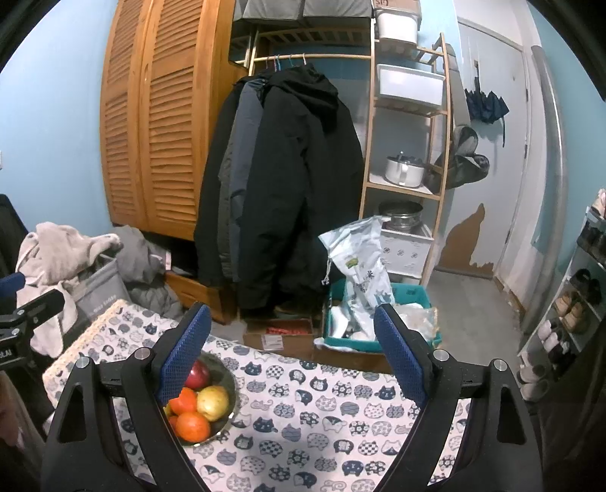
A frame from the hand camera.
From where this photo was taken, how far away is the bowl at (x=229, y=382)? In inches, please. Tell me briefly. Roughly 16.1 inches from the viewpoint.
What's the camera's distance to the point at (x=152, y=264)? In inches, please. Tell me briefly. I'd estimate 34.3 inches.
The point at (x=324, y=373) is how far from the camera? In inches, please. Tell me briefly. About 17.7 inches from the camera.
